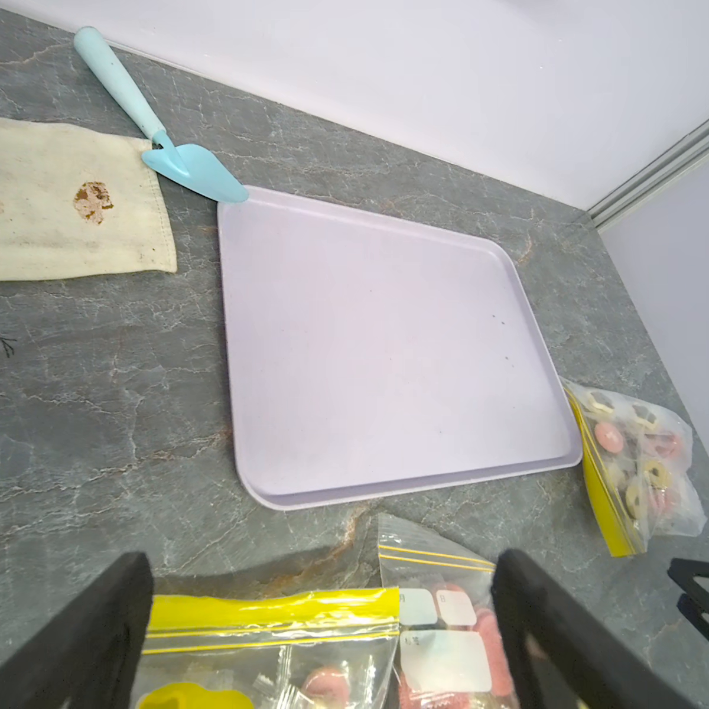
Measured against the yellow top strip near x=362, y=607 and the blue spatula near x=188, y=163, the gripper tips sit closer to the yellow top strip.
The remaining forward travel before the fingers are even with the ziploc bag near x=303, y=651 is 67 mm.
In the gripper frame, the vertical correction needed to align with the ziploc bag near x=303, y=651 is 156 mm down.
The off-center distance of the ziploc bag near x=303, y=651 from the gripper centerline is 6 mm to the left.
